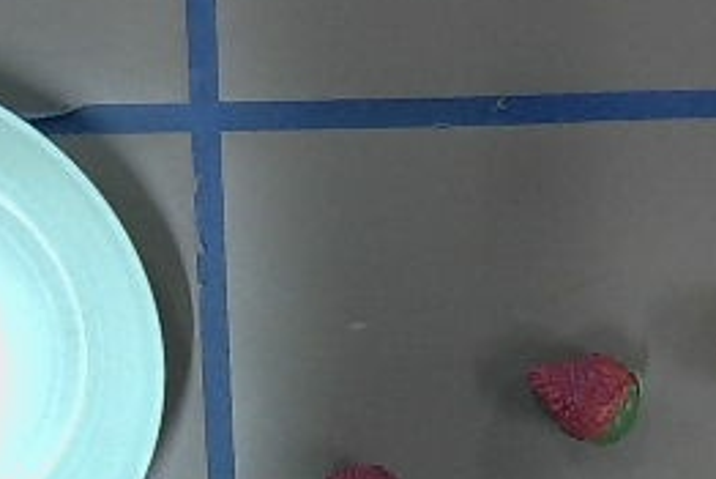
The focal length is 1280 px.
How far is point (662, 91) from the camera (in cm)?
43.6
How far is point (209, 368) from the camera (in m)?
0.451
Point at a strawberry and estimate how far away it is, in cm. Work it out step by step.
Location: (588, 395)
Edges: (558, 362), (628, 432)
Size in the image = sqrt((628 - 558)^2 + (432 - 362)^2) = 99 px
Physical size: about 3.3 cm
Distance = focal length * physical size / size in the image = 1280 * 3.3 / 99 = 42.7 cm
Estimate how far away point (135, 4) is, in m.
0.420
